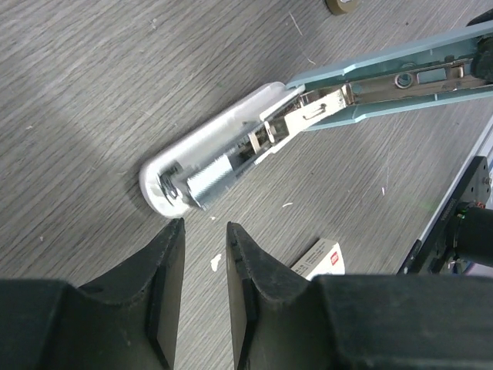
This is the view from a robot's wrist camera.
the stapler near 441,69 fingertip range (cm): 12.2
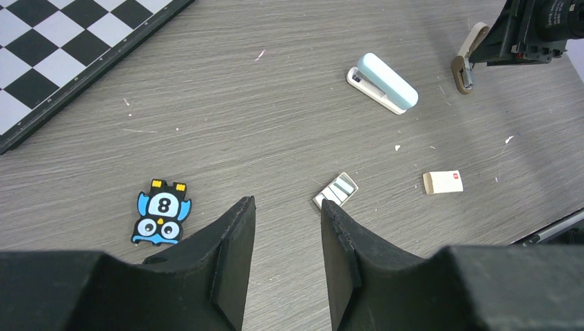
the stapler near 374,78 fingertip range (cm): 32.5
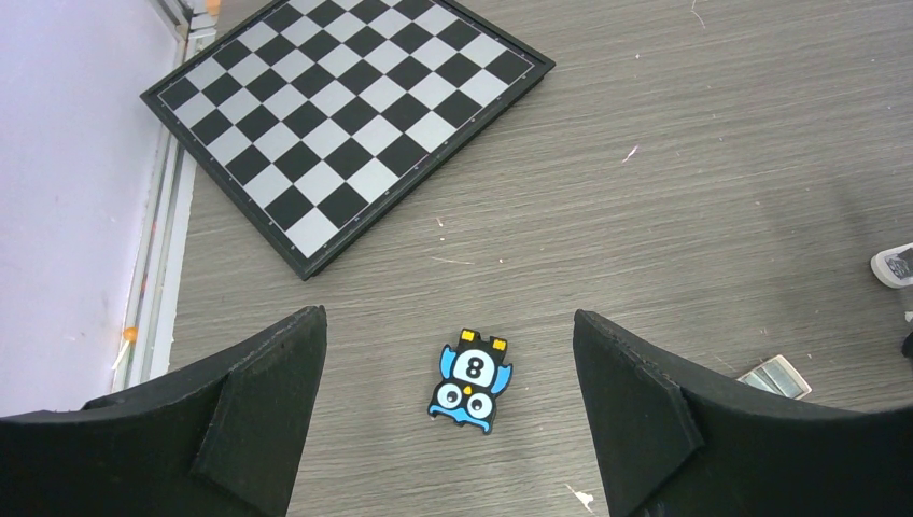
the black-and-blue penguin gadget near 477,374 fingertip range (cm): 20.2
